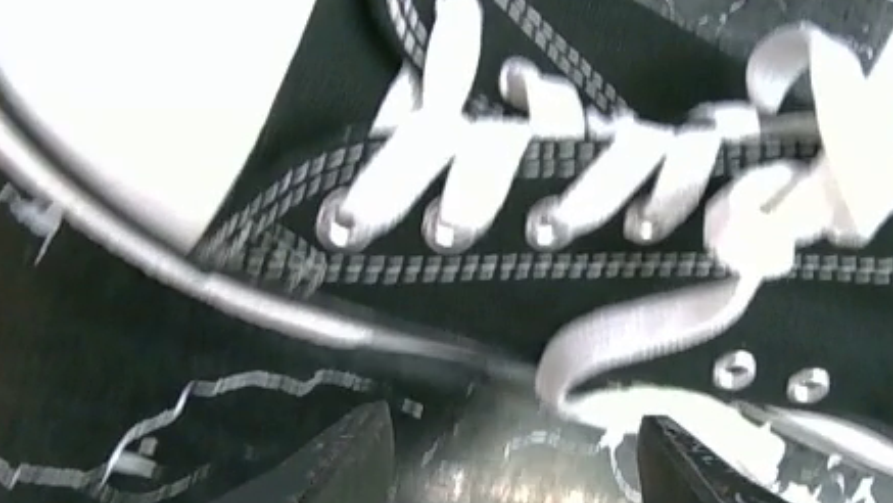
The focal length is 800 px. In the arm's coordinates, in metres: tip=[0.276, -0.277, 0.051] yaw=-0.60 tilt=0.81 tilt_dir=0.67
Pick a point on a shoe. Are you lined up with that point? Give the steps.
Shoe: pixel (307, 70)
Where the gripper would land if lowered vertically: (472, 395)
Error right in the image ≈ -0.037 m
Error up in the image ≈ 0.062 m
Image right, in the arm's axes = (cos(yaw), sin(yaw)) = (cos(-0.60), sin(-0.60)) = (0.825, -0.565)
Image up, in the arm's axes = (-sin(yaw), cos(yaw)) = (0.565, 0.825)
Move = error right × image right + error up × image up = -0.037 × (0.825, -0.565) + 0.062 × (0.565, 0.825) = (0.005, 0.072) m
Target = tip + move = (0.276, -0.277) + (0.005, 0.072) = (0.281, -0.205) m
Length of the move = √(0.005² + 0.072²) = 0.072 m
Lined up (within 0.02 m)? 0.072 ≥ 0.02, so no
